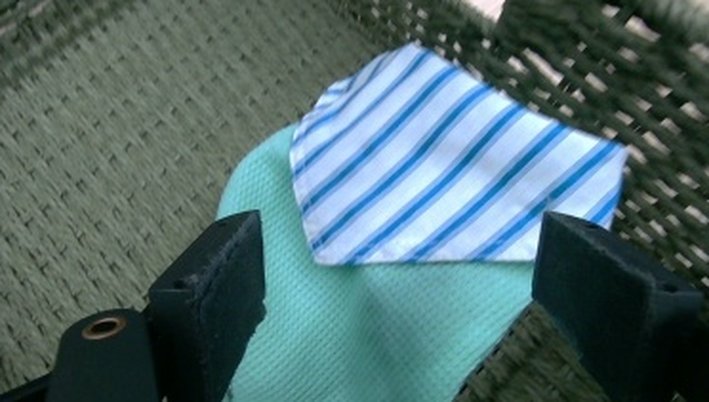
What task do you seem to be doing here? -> Handling or picking up cloths
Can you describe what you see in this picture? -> A blue-and-white striped cloth lies on top of a mint green textured cloth on a dark woven surface, with two black gripper fingers in the foreground.
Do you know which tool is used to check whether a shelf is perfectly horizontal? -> A spirit level
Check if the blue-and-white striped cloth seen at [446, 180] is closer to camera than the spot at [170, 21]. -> Yes
